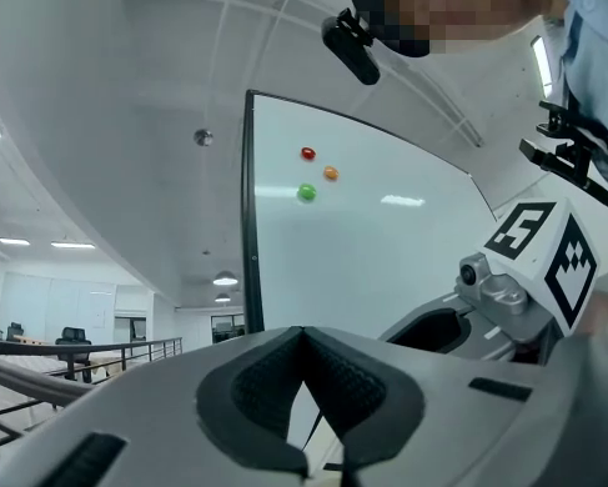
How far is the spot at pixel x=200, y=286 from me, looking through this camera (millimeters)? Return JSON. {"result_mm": 3979}
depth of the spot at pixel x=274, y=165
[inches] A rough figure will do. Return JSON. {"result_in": 12}
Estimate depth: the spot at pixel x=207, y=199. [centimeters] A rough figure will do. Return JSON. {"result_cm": 247}
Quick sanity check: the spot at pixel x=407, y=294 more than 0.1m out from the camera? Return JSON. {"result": true}
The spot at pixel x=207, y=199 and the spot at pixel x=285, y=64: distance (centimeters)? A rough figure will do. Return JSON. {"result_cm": 200}
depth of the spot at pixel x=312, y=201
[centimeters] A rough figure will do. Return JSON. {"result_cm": 30}
